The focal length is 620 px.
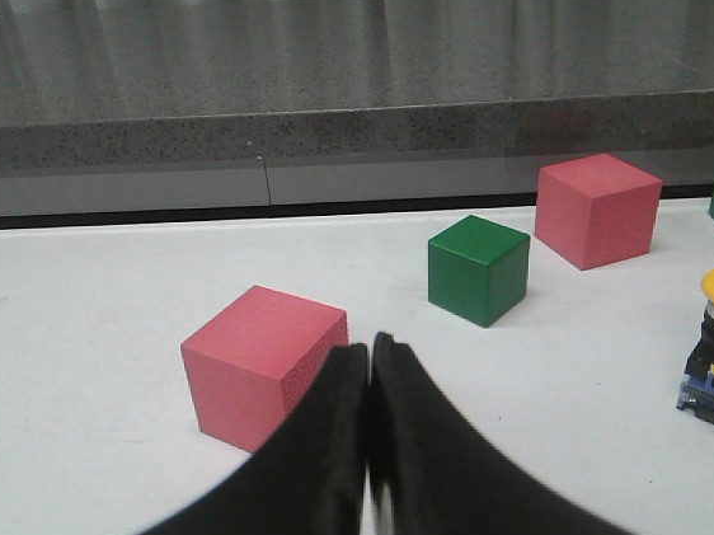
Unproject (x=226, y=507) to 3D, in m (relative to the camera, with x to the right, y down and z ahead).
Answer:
(-0.014, 0.025, 0.067)

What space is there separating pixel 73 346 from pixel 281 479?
1.263 ft

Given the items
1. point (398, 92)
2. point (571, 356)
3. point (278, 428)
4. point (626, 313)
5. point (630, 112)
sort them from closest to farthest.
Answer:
point (278, 428) → point (571, 356) → point (626, 313) → point (630, 112) → point (398, 92)

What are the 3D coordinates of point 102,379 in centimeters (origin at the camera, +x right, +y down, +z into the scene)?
(-15.3, 6.7, 38.4)

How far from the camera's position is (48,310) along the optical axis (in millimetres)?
453

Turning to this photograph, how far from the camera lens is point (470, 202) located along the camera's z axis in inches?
21.57

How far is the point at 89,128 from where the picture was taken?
509mm

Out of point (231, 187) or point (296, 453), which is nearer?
point (296, 453)

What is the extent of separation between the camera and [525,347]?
383 mm

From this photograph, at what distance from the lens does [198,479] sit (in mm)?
314

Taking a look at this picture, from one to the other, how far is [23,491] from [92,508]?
0.041m

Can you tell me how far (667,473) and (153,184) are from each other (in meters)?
0.445

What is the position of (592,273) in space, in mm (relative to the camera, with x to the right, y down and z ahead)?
(169, 4, 447)

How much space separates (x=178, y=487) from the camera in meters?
0.312

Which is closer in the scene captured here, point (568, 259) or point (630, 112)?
point (568, 259)

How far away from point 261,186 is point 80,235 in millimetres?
161

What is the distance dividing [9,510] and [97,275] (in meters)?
0.216

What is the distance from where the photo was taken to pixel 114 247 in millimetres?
525

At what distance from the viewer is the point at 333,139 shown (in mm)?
512

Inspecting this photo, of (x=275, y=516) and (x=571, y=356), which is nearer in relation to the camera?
(x=275, y=516)

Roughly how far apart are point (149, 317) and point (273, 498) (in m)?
0.393

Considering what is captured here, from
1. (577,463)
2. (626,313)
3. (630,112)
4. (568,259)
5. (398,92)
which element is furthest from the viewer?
(398,92)

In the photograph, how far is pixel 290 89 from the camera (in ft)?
1.835
